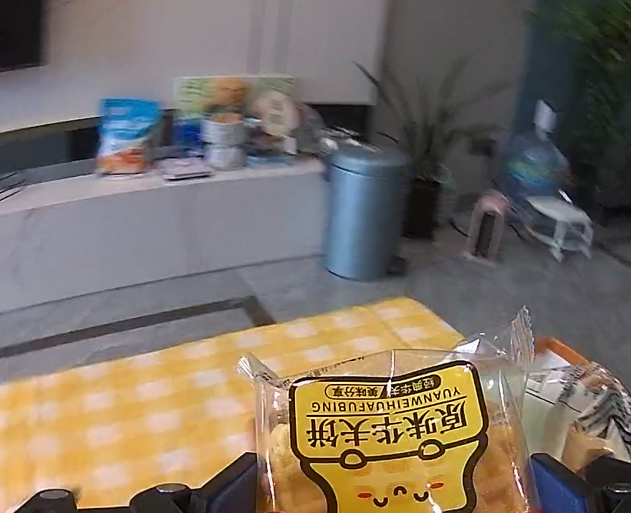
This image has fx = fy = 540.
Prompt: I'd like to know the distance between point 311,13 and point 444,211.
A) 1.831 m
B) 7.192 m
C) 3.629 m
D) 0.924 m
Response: D

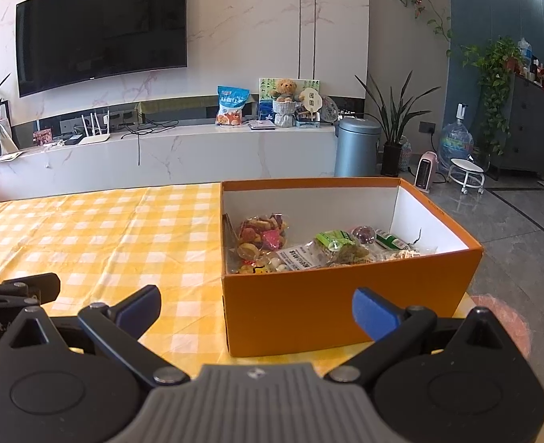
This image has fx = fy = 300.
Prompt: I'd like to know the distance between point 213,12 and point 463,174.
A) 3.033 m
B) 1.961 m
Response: B

